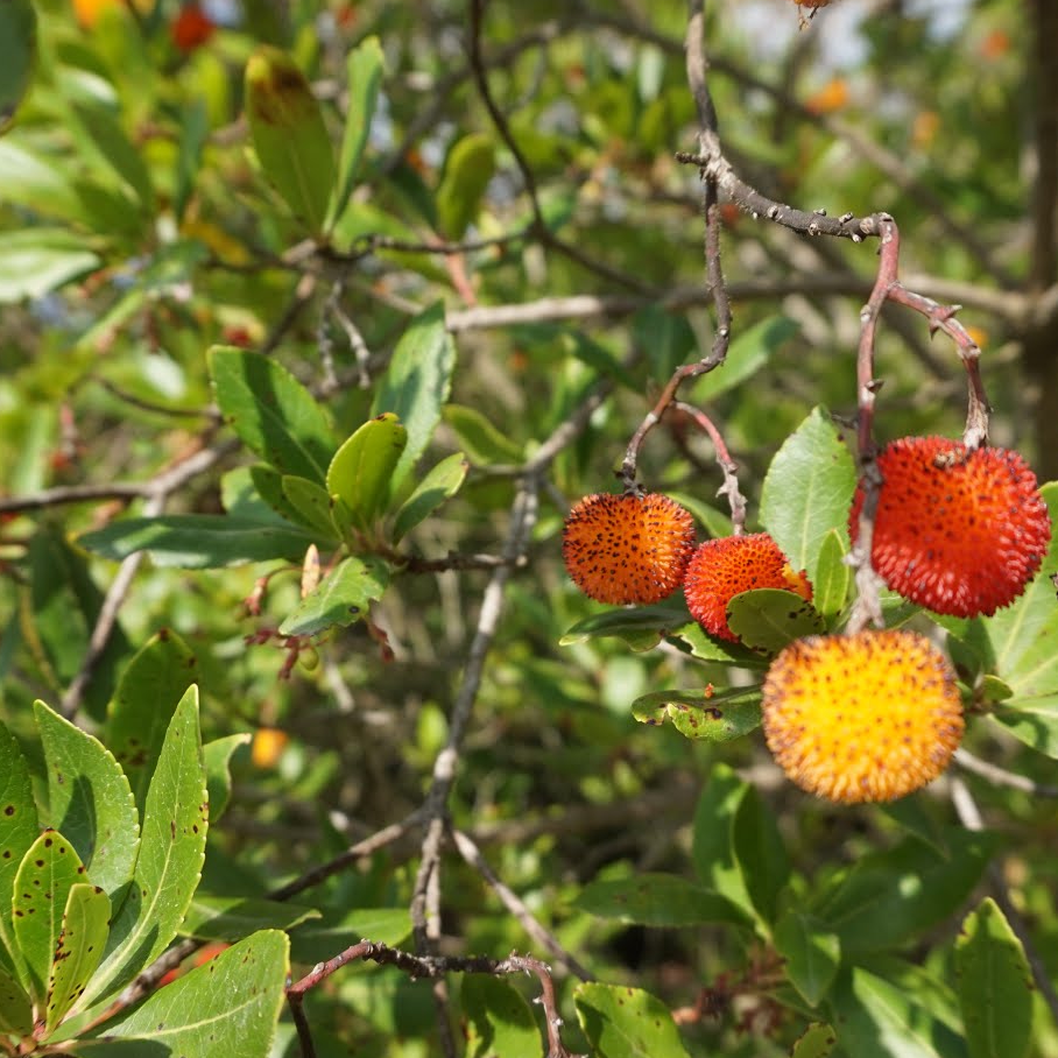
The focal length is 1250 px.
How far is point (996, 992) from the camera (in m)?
0.181
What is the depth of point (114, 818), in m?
0.169
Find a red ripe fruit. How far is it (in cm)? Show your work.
Position in the image: (956, 526)
Edges: (877, 463), (1034, 576)
Span in the image = sqrt((1034 - 877)^2 + (576 - 463)^2) = 193 px
Physical span: about 2.1 cm
Depth = focal length * physical span / span in the image = 1250 * 2.1 / 193 = 13.6 cm
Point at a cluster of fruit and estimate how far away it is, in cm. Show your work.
Position in the image: (865, 671)
Edges: (580, 590), (1017, 597)
Span in the image = sqrt((1017 - 580)^2 + (597 - 590)^2) = 437 px
Physical span: about 4.8 cm
Depth = focal length * physical span / span in the image = 1250 * 4.8 / 437 = 13.7 cm
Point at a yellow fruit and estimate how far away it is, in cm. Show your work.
Position in the image: (862, 714)
Edges: (762, 714), (961, 716)
Span in the image = sqrt((961 - 762)^2 + (716 - 714)^2) = 199 px
Physical span: about 2.1 cm
Depth = focal length * physical span / span in the image = 1250 * 2.1 / 199 = 13.2 cm
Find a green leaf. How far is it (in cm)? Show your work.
Position in the image: (163, 858)
Edges: (114, 992), (194, 686)
Span in the image = sqrt((194 - 114)^2 + (992 - 686)^2) = 316 px
Physical span: about 4.0 cm
Depth = focal length * physical span / span in the image = 1250 * 4.0 / 316 = 15.8 cm
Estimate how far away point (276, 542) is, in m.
0.190
